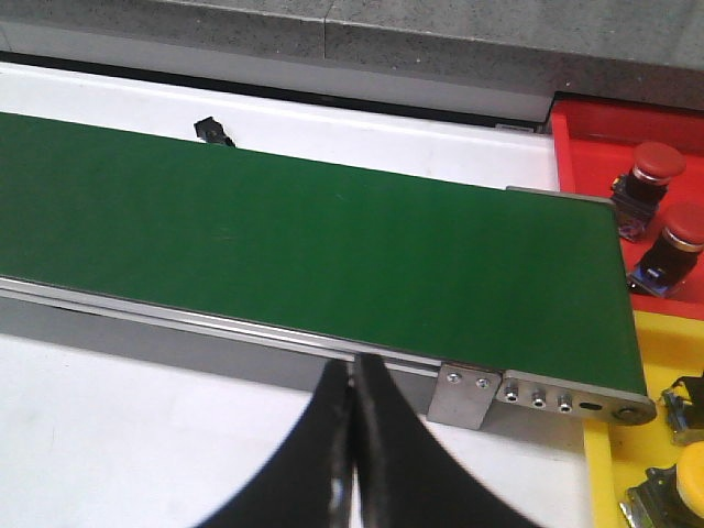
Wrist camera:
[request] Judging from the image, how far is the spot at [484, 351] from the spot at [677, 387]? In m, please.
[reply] 0.128 m
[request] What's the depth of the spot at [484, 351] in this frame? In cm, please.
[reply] 30.1 cm
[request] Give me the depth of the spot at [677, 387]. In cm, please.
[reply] 32.9 cm
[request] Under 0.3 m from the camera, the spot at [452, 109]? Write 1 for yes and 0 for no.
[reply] 0
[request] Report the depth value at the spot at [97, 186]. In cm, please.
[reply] 38.0 cm
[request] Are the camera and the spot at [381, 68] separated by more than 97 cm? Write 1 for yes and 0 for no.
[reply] 0
